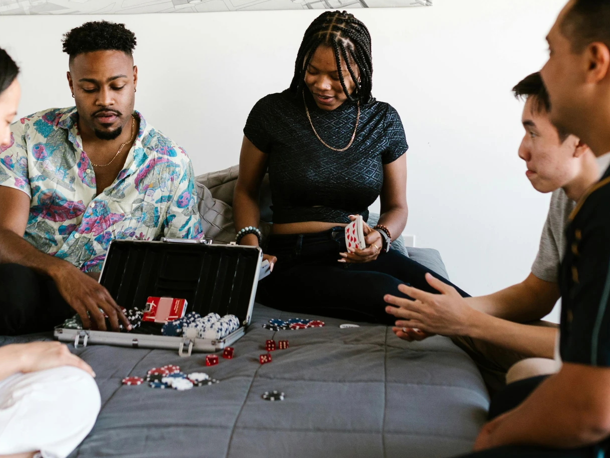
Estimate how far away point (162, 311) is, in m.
2.223
